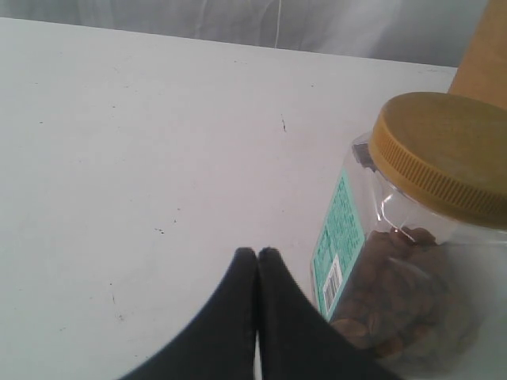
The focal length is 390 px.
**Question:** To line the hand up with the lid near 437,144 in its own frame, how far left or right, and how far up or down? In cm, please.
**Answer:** 8 centimetres right; 2 centimetres up

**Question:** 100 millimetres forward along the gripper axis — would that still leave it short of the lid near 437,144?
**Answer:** No

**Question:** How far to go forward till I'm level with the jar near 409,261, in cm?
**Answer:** 6 centimetres

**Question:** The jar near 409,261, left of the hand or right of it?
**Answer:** Right

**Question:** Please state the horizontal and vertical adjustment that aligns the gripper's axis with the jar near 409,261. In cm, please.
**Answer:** 7 centimetres right; 3 centimetres down

